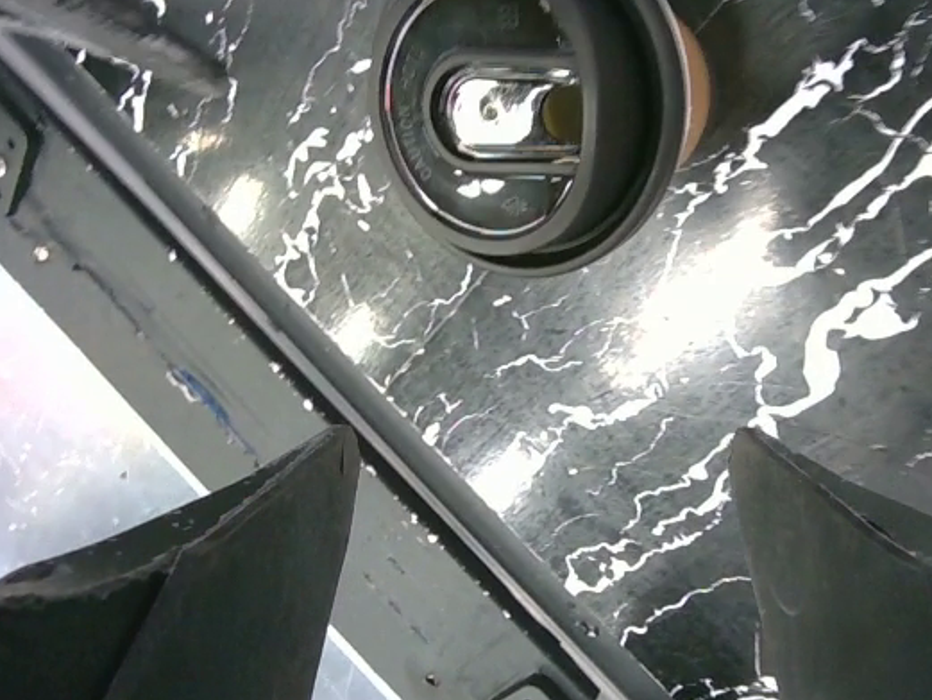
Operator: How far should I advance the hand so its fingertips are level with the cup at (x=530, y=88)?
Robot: 73 millimetres in the pointing direction.
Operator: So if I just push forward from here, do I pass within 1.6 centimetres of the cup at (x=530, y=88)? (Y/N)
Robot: N
